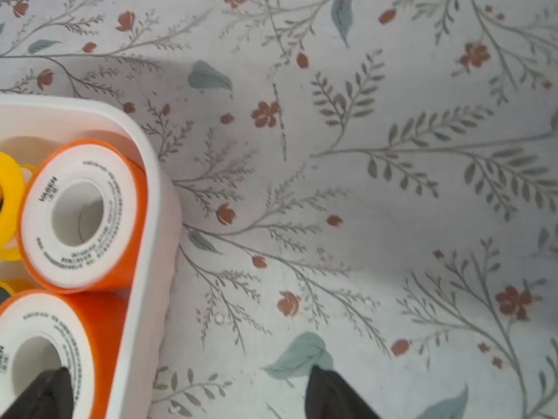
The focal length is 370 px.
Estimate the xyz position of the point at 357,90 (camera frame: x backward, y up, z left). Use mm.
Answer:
(-220, 63, -41)

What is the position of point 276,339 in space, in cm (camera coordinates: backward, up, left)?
(-20.0, -6.2, 0.4)

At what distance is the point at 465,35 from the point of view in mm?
221

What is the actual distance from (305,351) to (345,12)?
181 millimetres

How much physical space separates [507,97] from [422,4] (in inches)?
2.57

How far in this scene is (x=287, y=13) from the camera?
0.232 metres

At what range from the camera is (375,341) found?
198mm

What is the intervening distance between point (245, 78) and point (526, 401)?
197 millimetres

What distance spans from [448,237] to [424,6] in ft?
0.394

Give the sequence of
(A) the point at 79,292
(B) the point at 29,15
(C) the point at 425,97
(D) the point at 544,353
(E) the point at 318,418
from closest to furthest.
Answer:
1. (E) the point at 318,418
2. (A) the point at 79,292
3. (D) the point at 544,353
4. (C) the point at 425,97
5. (B) the point at 29,15

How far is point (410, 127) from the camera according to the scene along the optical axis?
21.4 centimetres

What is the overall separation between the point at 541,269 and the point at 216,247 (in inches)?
5.88

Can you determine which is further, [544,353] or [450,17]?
[450,17]

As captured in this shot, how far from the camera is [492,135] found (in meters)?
0.211

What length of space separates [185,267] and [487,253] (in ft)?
0.487

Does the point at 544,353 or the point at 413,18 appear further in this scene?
the point at 413,18

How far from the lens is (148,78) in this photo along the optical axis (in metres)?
0.233

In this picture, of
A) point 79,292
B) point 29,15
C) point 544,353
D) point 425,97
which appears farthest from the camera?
point 29,15

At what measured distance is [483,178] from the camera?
208mm

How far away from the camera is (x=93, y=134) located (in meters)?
0.172

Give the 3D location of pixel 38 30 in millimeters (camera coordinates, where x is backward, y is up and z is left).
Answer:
(-250, 135, 193)

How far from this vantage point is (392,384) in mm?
194
